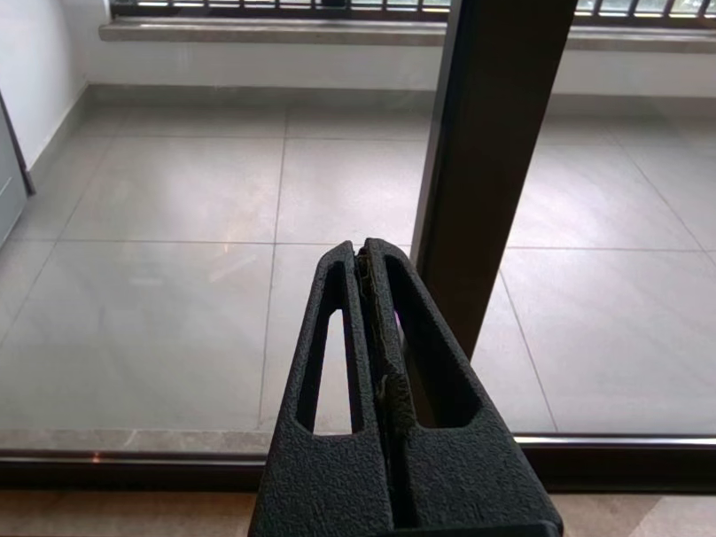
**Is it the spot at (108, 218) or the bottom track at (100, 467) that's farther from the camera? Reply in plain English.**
Probably the spot at (108, 218).

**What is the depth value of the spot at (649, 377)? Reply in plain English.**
Roughly 1.31 meters from the viewpoint.

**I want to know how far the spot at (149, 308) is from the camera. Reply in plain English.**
Depth: 1.34 meters.

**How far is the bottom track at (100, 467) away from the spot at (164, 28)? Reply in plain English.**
Around 1.52 meters.

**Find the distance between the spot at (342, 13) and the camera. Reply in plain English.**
Maybe 2.03 meters.

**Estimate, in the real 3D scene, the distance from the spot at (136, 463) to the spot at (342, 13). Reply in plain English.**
I get 1.65 meters.

